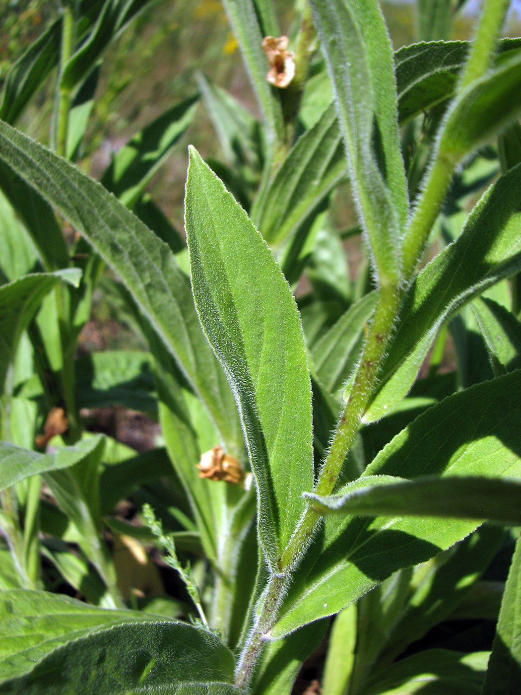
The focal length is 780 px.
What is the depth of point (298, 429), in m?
0.148
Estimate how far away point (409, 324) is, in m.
0.140
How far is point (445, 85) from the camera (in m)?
0.174
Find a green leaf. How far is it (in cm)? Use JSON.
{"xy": [255, 347], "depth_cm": 14.9}
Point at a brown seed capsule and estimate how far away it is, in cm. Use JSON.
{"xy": [279, 60], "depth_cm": 20.5}
